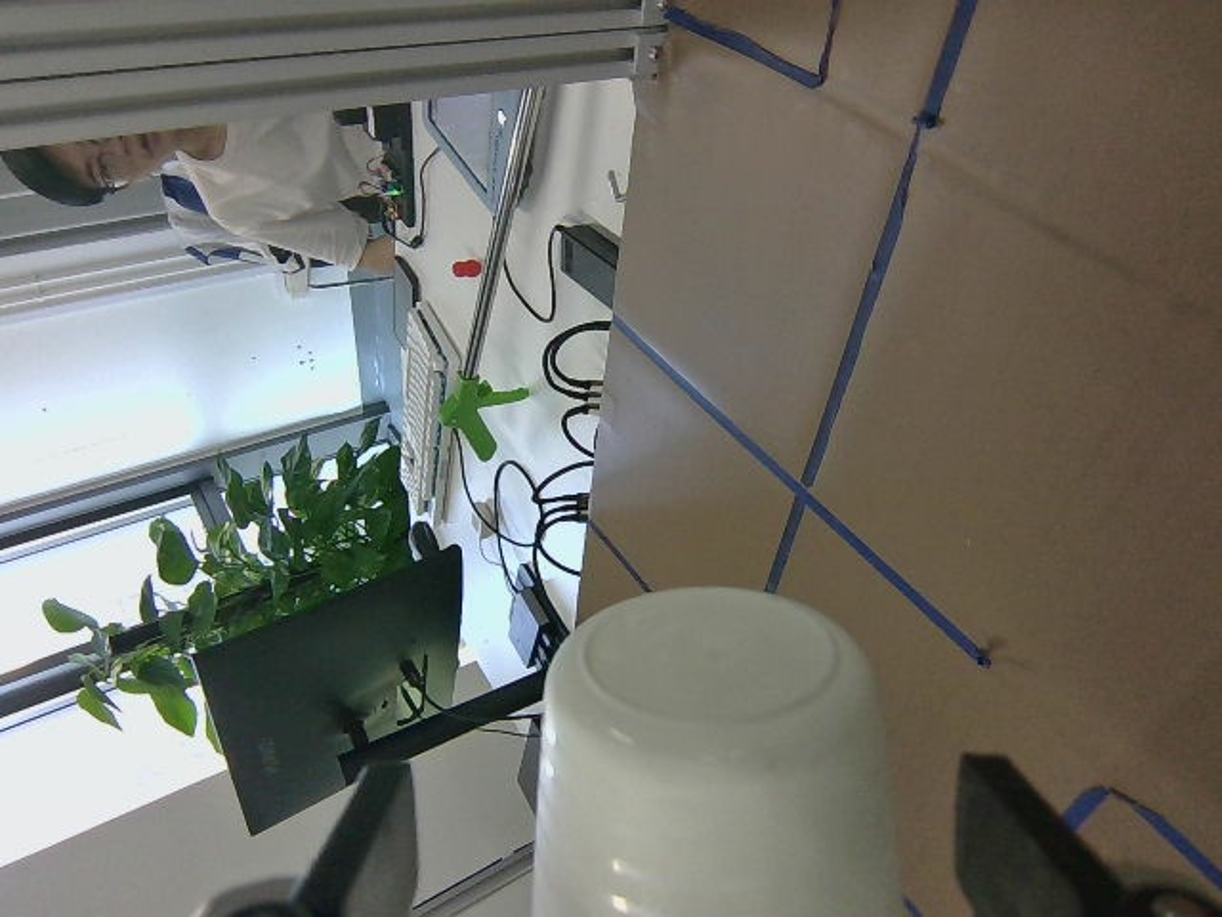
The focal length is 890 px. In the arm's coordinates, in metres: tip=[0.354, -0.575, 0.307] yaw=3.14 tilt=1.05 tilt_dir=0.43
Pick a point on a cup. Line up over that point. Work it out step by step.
Cup: at (699, 746)
Spot straight below the gripper: (680, 778)
Offset right in the picture: about 0.014 m
Offset up in the picture: about 0.025 m
Picture right, in the arm's axes = (cos(yaw), sin(yaw)) = (cos(3.14), sin(3.14)) = (-1.000, 0.002)
Picture up, in the arm's axes = (-sin(yaw), cos(yaw)) = (-0.002, -1.000)
Move = offset right * picture right + offset up * picture up = 0.014 * (-1.000, 0.002) + 0.025 * (-0.002, -1.000) = (-0.014, -0.025) m
Goal = tip + move = (0.354, -0.575) + (-0.014, -0.025) = (0.340, -0.600) m
Length of the move = sqrt((-0.014)^2 + (-0.025)^2) = 0.029 m
Lined up already (within 0.02 m)? 0.029 >= 0.02, so no
